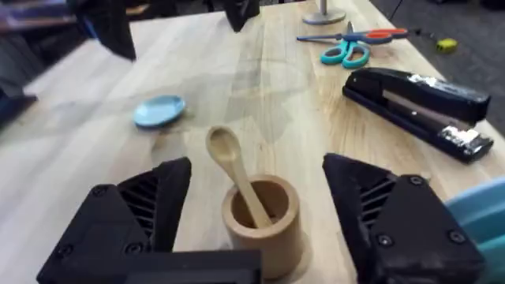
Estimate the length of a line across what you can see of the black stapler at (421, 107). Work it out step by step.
Actual span: about 6.2 cm
Edge pixels: (409, 131), (437, 79)
Apparent span = sqrt((437 - 409)^2 + (131 - 79)^2) = 59 px
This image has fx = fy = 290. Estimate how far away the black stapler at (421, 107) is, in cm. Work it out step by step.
Distance = focal length * actual span / apparent span = 290 * 6.2 / 59 = 30.5 cm
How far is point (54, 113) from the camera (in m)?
0.497
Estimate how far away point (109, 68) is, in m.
0.626
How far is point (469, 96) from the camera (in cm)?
27.3
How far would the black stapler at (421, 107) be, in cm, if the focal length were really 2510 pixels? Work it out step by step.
Distance = focal length * actual span / apparent span = 2510 * 6.2 / 59 = 263.8 cm
